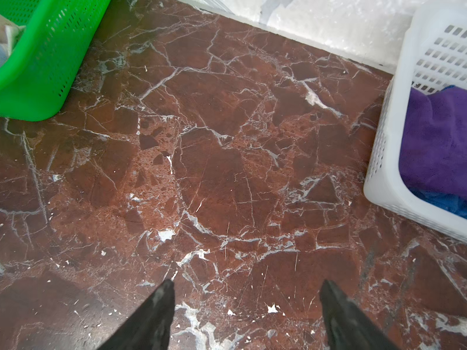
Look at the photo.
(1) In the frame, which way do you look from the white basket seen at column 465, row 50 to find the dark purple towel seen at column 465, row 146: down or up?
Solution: down
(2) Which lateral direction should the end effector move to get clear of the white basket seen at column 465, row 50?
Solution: left
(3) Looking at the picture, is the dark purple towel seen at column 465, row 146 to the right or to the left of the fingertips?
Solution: right
